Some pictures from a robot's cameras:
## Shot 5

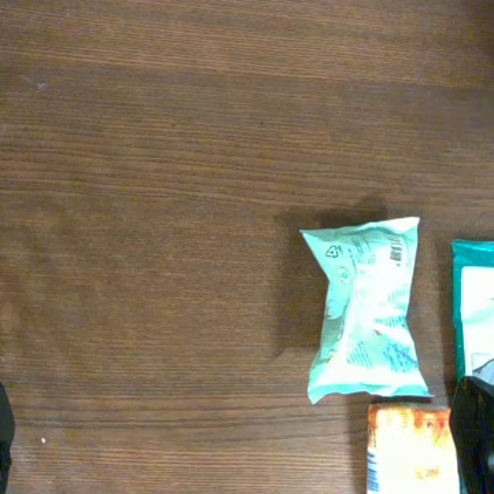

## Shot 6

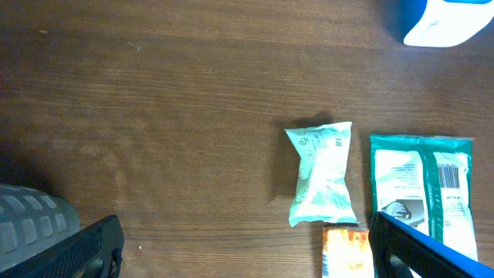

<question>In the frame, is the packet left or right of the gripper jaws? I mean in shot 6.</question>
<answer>Right</answer>
